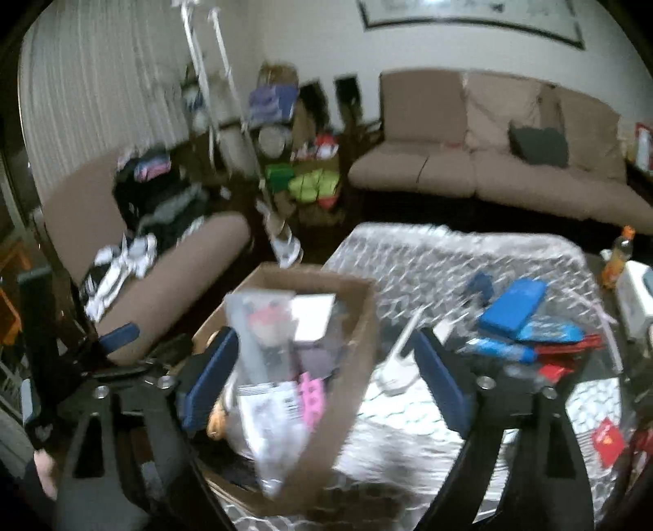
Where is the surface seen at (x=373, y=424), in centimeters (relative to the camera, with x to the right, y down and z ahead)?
(6.0, 19.9, 26.3)

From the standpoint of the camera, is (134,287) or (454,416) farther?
(134,287)

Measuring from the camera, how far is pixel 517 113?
0.89 metres

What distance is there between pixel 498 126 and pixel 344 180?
93.7cm

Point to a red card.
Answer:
(609, 442)

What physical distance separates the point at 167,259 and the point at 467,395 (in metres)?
0.84

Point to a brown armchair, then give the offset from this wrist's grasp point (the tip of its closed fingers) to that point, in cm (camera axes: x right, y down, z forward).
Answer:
(172,268), offset (-47.1, -1.9, 54.5)

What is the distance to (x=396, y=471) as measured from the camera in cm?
20.7

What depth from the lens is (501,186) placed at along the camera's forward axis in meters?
0.74

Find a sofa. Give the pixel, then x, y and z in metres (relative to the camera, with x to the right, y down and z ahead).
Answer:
(490, 171), at (0.667, -0.369, 0.808)

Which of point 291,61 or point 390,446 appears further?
point 291,61

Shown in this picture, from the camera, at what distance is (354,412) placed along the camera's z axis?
0.883ft

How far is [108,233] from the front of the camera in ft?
2.19

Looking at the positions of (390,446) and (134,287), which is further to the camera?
(134,287)

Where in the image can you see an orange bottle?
(618,256)

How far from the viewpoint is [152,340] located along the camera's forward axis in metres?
0.58

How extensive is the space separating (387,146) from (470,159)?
420 millimetres

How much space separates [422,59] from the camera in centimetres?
108.2

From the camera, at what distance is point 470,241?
1.547 feet

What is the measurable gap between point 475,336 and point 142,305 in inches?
30.68

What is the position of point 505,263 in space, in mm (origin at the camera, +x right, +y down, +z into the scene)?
(354, 1, 403)

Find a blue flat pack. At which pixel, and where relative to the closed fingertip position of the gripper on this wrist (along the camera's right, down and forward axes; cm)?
(512, 306), offset (27.2, 2.6, 15.9)

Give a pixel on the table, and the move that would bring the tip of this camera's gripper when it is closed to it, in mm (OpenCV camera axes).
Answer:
(428, 253), offset (205, -57, 345)
